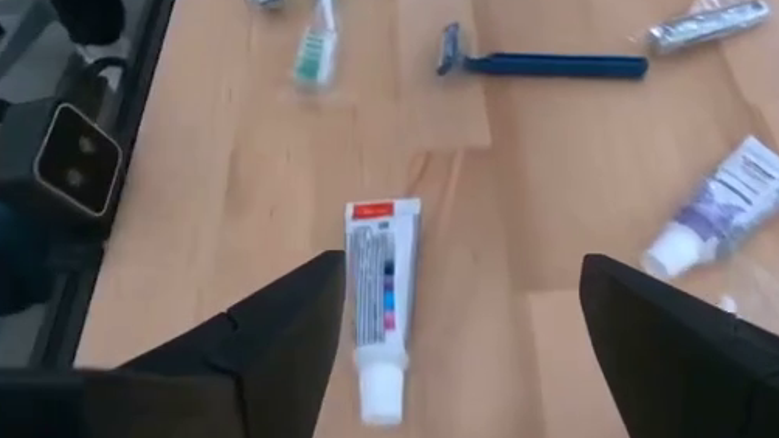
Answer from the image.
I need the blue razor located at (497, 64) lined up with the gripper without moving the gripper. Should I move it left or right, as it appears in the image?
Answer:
left
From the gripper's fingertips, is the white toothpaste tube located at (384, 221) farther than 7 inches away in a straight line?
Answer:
no
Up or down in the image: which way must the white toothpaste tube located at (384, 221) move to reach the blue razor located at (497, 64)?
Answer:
up
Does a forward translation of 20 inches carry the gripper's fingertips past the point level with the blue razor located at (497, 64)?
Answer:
yes
